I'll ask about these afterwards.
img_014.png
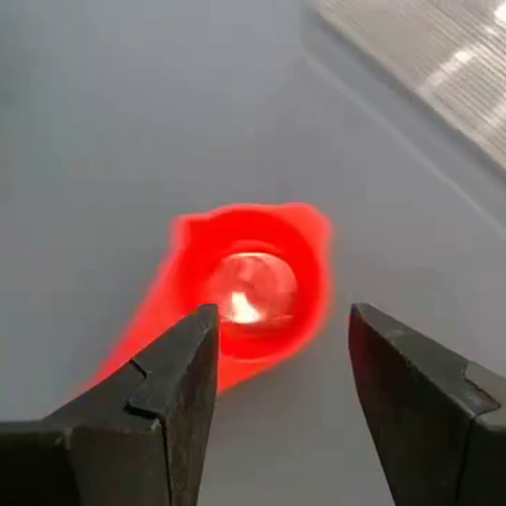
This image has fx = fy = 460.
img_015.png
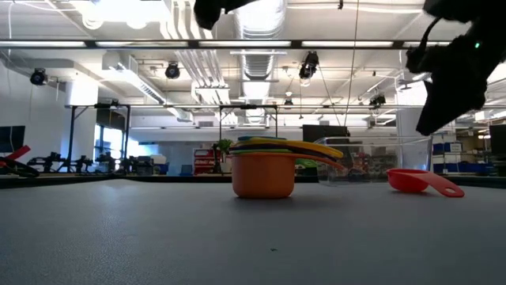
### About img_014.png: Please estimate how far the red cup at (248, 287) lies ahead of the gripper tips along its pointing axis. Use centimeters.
The red cup at (248, 287) is 6.6 cm ahead.

